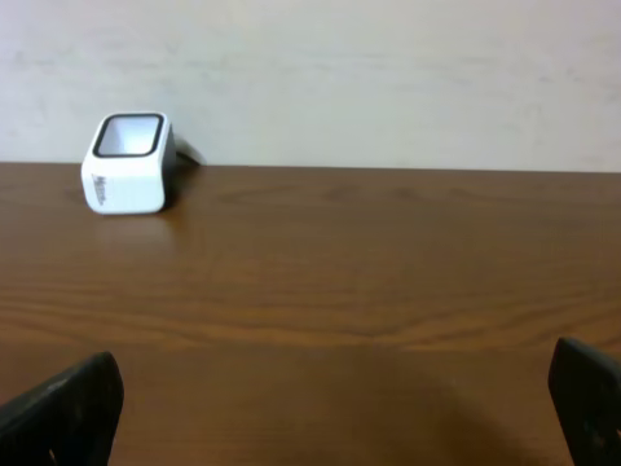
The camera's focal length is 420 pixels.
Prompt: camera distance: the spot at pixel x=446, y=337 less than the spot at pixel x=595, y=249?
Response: yes

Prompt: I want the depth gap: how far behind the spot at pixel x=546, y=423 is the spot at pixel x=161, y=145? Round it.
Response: Taking the spot at pixel x=546, y=423 as the reference, the spot at pixel x=161, y=145 is farther away by 23 cm.

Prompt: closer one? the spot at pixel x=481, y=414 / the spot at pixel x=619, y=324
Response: The spot at pixel x=481, y=414 and the spot at pixel x=619, y=324 differ in depth, and the closer of them is the spot at pixel x=481, y=414.

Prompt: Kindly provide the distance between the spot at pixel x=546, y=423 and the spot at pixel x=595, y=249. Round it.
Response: As the crow flies, the spot at pixel x=546, y=423 to the spot at pixel x=595, y=249 is 25 cm.

